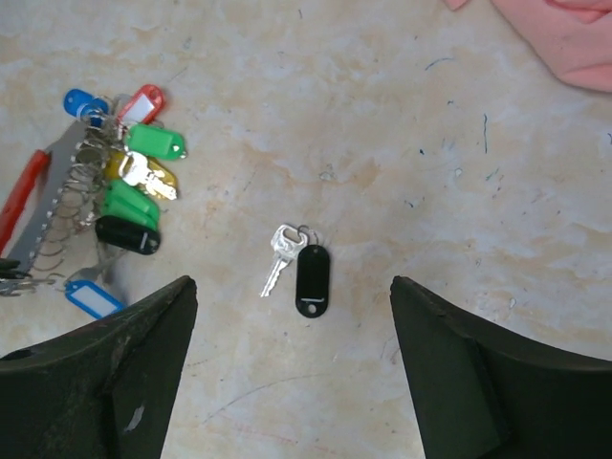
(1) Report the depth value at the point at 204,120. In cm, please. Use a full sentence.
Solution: The z-distance from the camera to the point at 204,120 is 28.1 cm.
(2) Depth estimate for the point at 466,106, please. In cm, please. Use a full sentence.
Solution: The point at 466,106 sits 23.3 cm from the camera.
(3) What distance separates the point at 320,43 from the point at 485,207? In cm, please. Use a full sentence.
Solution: Taking depth into account, the point at 320,43 and the point at 485,207 are 15.6 cm apart.
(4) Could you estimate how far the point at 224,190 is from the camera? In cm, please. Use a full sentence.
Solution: The z-distance from the camera to the point at 224,190 is 27.3 cm.
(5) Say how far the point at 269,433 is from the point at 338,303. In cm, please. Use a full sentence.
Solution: The point at 269,433 and the point at 338,303 are 10.3 cm apart.
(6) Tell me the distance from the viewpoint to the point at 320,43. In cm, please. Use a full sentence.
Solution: The distance from the camera to the point at 320,43 comes out to 26.0 cm.
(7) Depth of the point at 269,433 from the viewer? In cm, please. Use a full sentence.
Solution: The range from the camera to the point at 269,433 is 25.6 cm.
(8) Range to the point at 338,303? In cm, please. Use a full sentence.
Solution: From the lens, the point at 338,303 is about 24.8 cm away.
